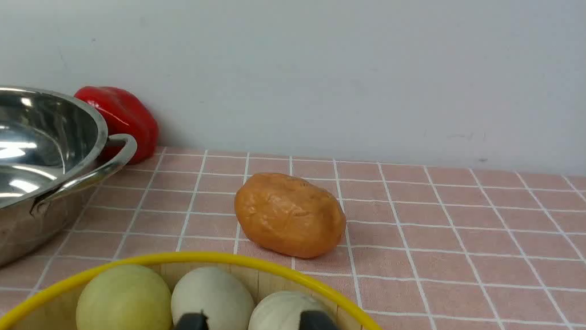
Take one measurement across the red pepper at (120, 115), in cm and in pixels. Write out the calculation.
Physical span ≈ 8.6 cm
Edge pixels: (98, 87), (152, 154)
Span in the image = √((152 - 98)² + (154 - 87)²) = 86 px
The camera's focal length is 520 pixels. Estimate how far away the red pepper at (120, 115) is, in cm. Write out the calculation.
Depth = focal length · physical span / span in the image = 520 · 8.6 / 86 = 52.0 cm
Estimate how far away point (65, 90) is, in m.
0.572
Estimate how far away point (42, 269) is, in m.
0.402
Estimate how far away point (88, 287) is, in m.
0.285
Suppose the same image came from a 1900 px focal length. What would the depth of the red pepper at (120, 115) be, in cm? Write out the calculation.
Depth = focal length · physical span / span in the image = 1900 · 8.6 / 86 = 190.0 cm
